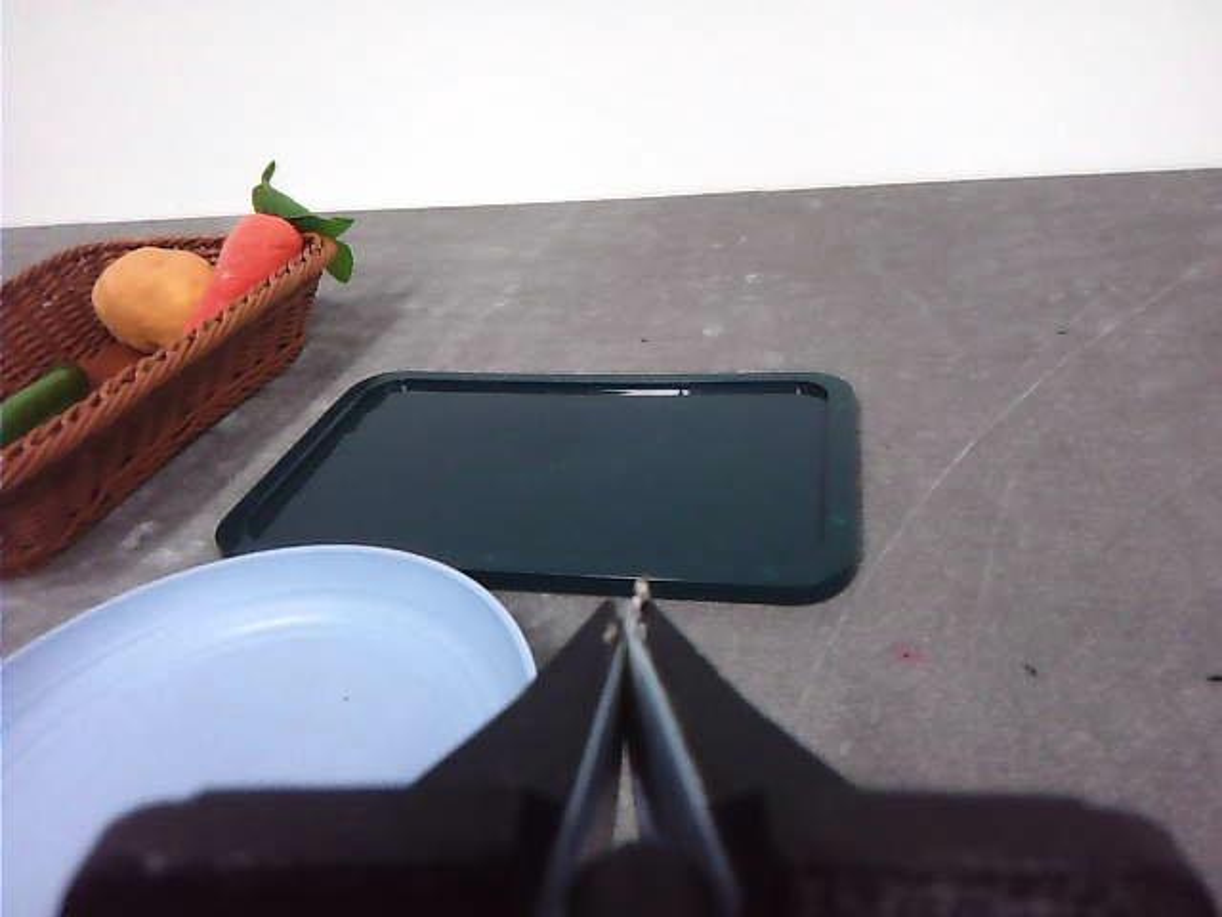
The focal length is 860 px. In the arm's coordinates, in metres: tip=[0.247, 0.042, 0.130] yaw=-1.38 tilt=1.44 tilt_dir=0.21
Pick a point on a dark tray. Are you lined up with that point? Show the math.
Dark tray: at (575, 480)
Spot straight below the gripper: below the image
Offset right in the image ≈ -0.031 m
Offset up in the image ≈ 0.226 m
Image right, in the arm's axes = (cos(yaw), sin(yaw)) = (cos(-1.38), sin(-1.38)) = (0.190, -0.982)
Image up, in the arm's axes = (-sin(yaw), cos(yaw)) = (0.982, 0.190)
Move = offset right * image right + offset up * image up = -0.031 * (0.190, -0.982) + 0.226 * (0.982, 0.190) = (0.216, 0.073) m
New position = tip + move = (0.247, 0.042) + (0.216, 0.073) = (0.463, 0.115) m
Distance to move = sqrt(0.216^2 + 0.073^2) = 0.228 m
Lined up (within 0.02 m)? 0.228 >= 0.02, so no
